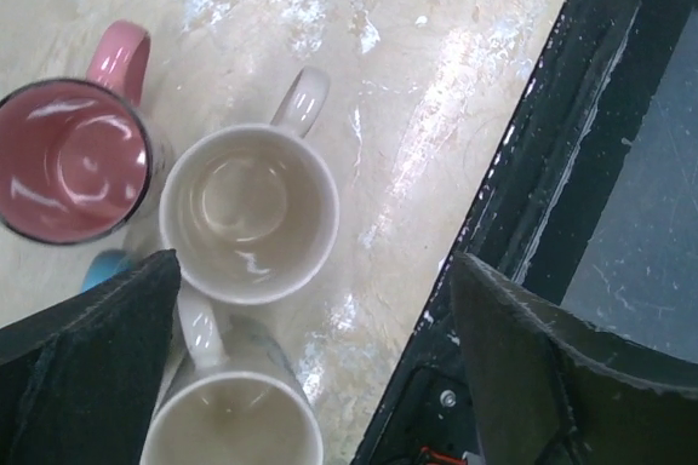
Looking through the camera, the pink mug near [72, 159] is about 36.5 centimetres away.
Ignoring sideways offset, the white mug near [250, 191] is ahead of the fingertips along the gripper's axis by 17.6 centimetres.
The TCP must translate sideways to align with the white mug near [250, 191], by 6.2 centimetres left.
Relative to the end effector, the pink mug near [72, 159] falls on the left.
